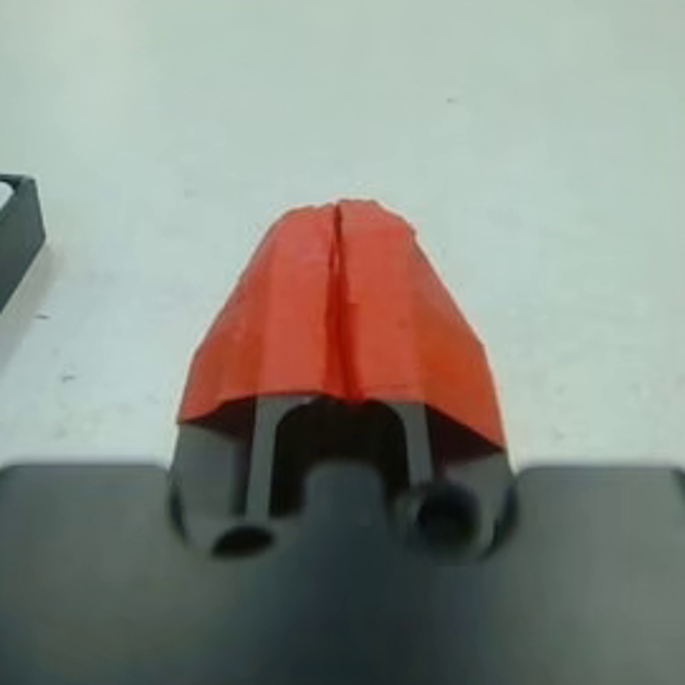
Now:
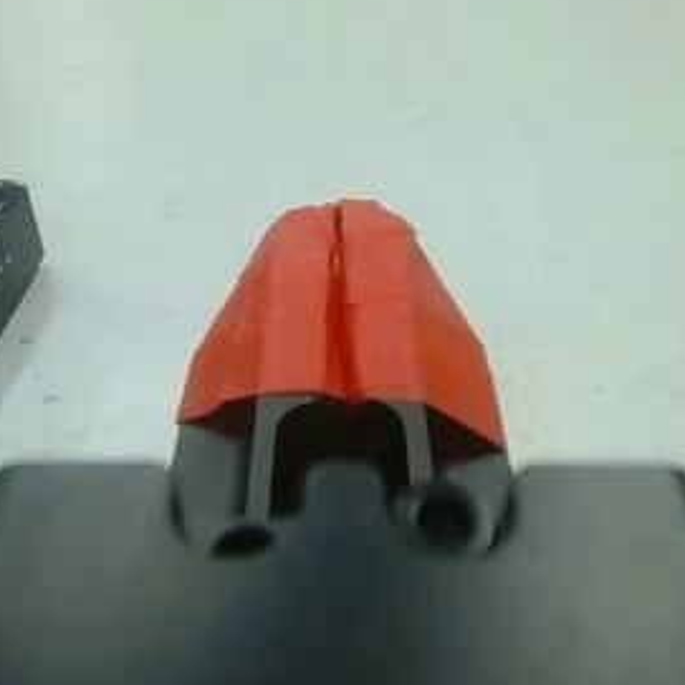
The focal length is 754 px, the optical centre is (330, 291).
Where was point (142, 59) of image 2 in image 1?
[163, 32]
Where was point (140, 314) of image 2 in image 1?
[157, 294]
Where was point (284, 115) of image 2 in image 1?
[307, 93]
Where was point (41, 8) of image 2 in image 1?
out of view
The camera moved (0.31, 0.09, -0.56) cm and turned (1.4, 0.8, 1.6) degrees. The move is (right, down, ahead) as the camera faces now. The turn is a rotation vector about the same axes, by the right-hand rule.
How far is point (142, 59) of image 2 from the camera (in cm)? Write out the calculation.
In image 1: (163, 32)
Lens distortion: small
Corrected for the turn = (163, 32) rotated by (-1.4, -0.8, -1.6) degrees = (146, 56)
Parallax in x = 146 - 142 = 4 px, too small to triangulate
Depth by eye ≈ 34.7 cm
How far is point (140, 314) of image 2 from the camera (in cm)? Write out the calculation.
In image 1: (157, 294)
Lens distortion: small
Corrected for the turn = (157, 294) rotated by (-1.4, -0.8, -1.6) degrees = (146, 317)
Parallax in x = 146 - 140 = 6 px, too small to triangulate
Depth by eye ≈ 20.2 cm
